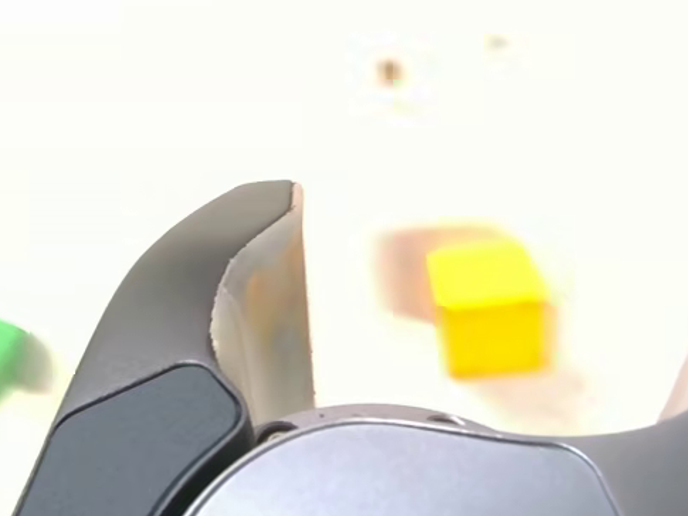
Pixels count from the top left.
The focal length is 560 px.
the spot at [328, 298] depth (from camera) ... 26.8 centimetres
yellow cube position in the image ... [487, 305]
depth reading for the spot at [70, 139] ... 22.8 centimetres
